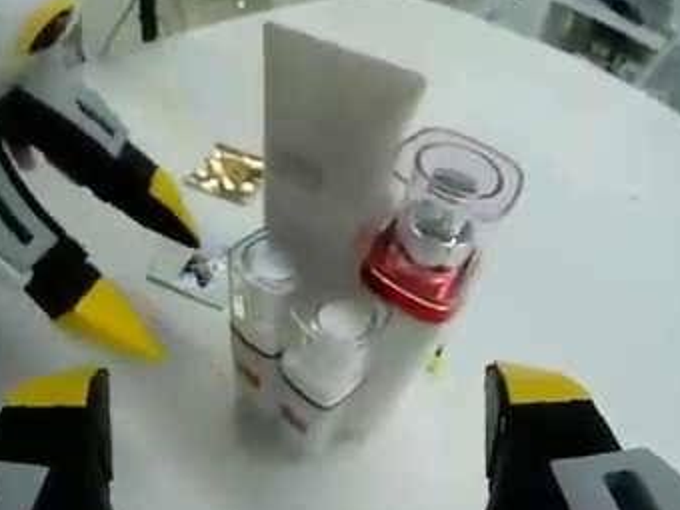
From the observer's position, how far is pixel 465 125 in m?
0.486

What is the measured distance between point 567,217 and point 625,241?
0.246ft

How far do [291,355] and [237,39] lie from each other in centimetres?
60.5

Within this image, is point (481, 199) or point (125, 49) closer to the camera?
point (481, 199)

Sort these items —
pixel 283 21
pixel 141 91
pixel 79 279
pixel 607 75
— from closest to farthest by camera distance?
pixel 79 279 → pixel 141 91 → pixel 283 21 → pixel 607 75

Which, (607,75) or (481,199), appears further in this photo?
(607,75)

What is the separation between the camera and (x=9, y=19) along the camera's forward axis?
0.081 metres

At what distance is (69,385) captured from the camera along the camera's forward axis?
9.2 centimetres

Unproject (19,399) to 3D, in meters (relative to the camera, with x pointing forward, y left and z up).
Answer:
(0.081, 0.079, -0.041)

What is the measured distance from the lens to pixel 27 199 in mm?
128

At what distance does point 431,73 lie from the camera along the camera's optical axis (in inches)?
23.25

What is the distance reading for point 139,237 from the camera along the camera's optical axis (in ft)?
0.983

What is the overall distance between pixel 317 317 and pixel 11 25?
133 mm

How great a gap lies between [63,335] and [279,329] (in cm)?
17.7

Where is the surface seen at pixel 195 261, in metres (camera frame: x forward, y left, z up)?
(0.291, 0.103, -0.006)

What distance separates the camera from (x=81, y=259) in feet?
0.476

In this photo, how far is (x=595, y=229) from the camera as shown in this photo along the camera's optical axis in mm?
383

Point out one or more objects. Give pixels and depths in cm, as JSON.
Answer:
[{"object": "tube", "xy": [337, 155], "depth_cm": 13.8}]
